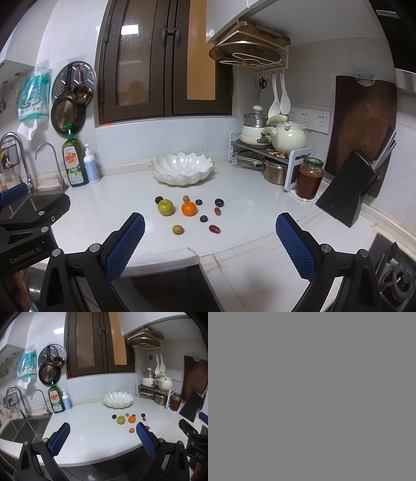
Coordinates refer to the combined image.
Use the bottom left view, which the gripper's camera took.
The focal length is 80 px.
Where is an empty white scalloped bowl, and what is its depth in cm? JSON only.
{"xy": [117, 399], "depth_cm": 77.8}
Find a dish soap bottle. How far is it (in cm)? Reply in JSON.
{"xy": [56, 400], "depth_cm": 57.8}
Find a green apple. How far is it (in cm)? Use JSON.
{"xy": [120, 420], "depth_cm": 43.9}
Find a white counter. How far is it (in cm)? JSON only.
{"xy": [84, 426], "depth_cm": 45.4}
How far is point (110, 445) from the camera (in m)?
0.318
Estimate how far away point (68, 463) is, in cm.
22.7
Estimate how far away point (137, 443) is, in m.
0.305
